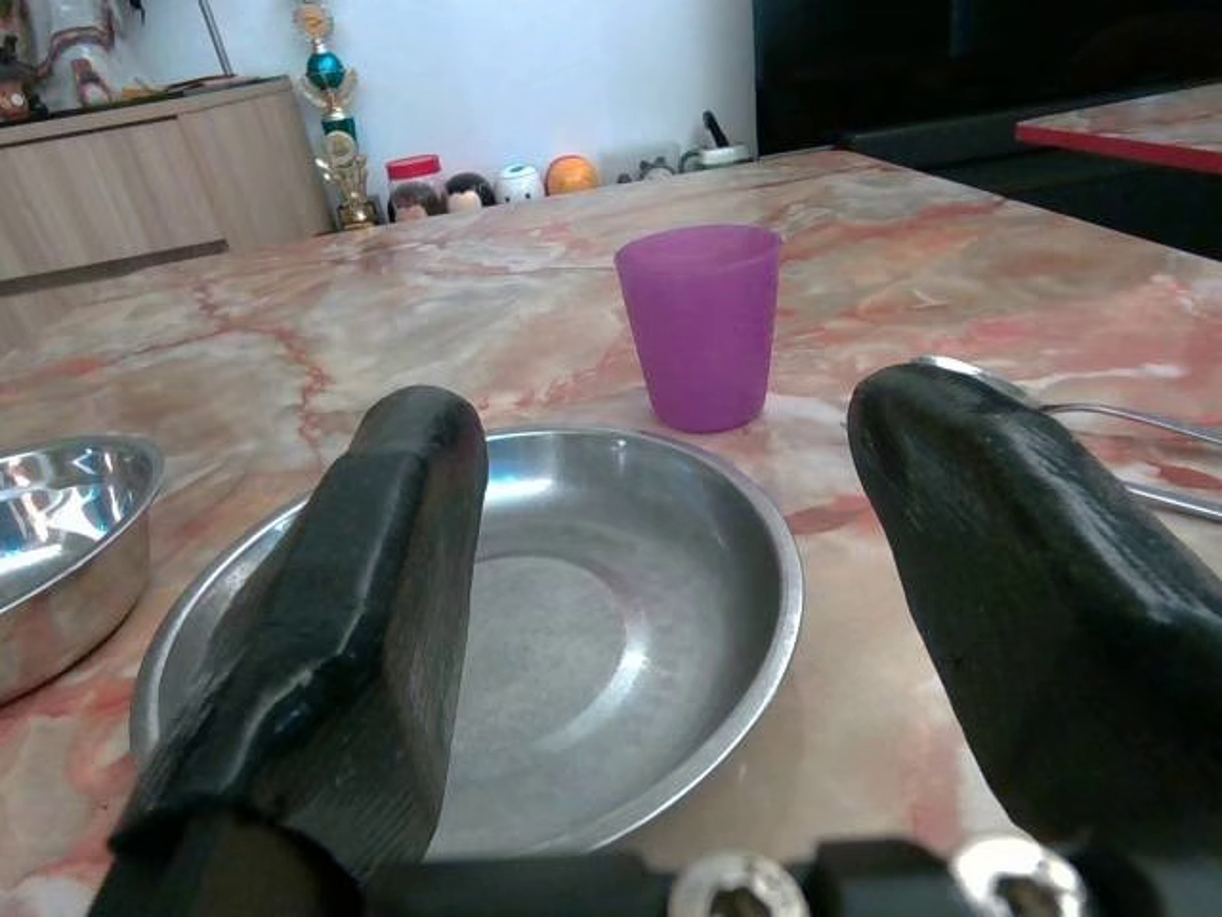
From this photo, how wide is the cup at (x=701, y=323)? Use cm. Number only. 6.1
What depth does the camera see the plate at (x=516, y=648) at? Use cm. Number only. 23.9
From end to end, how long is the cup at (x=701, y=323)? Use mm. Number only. 95
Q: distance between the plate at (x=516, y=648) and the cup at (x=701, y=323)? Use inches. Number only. 5.8
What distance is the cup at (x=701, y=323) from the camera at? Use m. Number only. 0.308
